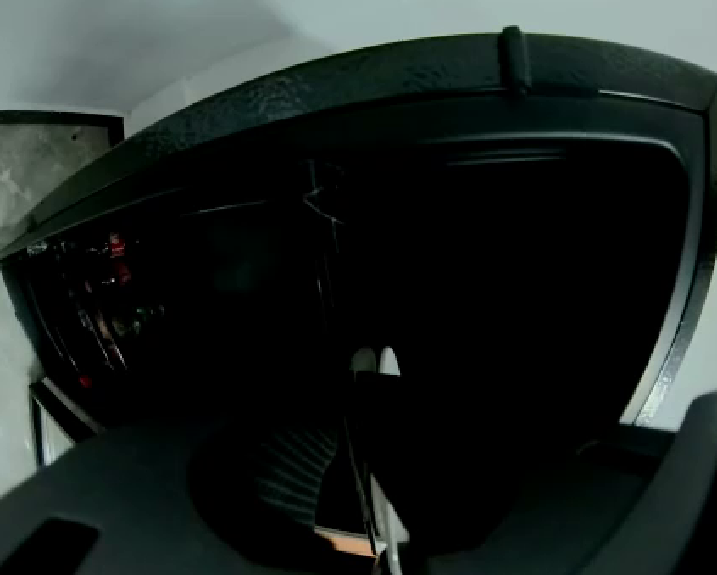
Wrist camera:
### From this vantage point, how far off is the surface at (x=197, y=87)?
Roughly 0.448 meters

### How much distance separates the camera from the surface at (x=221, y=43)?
Roughly 0.354 meters

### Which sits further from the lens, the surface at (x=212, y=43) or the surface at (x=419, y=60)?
The surface at (x=212, y=43)

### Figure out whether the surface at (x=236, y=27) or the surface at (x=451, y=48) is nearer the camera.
The surface at (x=451, y=48)

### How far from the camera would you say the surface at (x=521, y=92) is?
Roughly 0.067 meters

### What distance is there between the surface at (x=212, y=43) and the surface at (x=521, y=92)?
Roughly 0.641 meters

